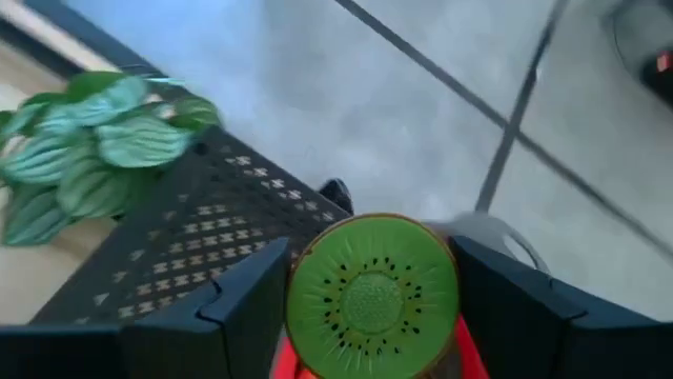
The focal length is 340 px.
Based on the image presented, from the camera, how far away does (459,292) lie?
94mm

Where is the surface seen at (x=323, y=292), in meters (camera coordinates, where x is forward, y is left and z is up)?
(0.091, 0.005, -0.028)

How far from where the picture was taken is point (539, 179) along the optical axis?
185.6 centimetres

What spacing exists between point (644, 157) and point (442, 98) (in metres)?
1.643

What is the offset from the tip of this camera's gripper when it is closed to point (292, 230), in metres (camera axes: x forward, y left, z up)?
(0.149, 0.048, -0.013)

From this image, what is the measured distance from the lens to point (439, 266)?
92 mm

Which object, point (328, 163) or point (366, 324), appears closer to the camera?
point (366, 324)

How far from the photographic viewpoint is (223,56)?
1.370 meters

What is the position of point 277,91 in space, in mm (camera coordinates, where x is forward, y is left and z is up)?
(1417, 274, 407)

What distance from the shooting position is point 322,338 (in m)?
0.091

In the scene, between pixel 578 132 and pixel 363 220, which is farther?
pixel 578 132

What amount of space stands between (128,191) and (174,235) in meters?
0.050

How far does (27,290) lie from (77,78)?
19.4 centimetres

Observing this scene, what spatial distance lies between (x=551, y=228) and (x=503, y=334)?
6.623 feet

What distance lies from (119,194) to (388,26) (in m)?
1.779

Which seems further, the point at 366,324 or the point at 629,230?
the point at 629,230

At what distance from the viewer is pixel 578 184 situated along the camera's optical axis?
196.7 cm

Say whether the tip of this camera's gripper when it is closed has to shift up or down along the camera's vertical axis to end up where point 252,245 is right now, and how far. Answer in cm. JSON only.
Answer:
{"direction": "down", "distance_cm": 2.2}

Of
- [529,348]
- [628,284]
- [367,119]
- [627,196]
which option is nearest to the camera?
[529,348]

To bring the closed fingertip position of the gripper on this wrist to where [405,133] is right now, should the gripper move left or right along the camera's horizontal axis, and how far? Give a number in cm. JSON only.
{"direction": "right", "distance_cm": 28.3}

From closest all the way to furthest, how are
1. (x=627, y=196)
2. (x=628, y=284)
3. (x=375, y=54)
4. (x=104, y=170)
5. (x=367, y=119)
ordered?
(x=104, y=170), (x=367, y=119), (x=375, y=54), (x=628, y=284), (x=627, y=196)

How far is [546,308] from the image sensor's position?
6.2 centimetres

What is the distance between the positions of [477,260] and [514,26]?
2561 mm

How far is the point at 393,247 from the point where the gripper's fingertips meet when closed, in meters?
0.018

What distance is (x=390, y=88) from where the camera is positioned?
1.645 metres

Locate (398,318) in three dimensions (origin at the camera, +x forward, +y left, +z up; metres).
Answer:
(0.091, -0.015, -0.035)

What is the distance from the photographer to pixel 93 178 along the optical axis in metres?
0.227
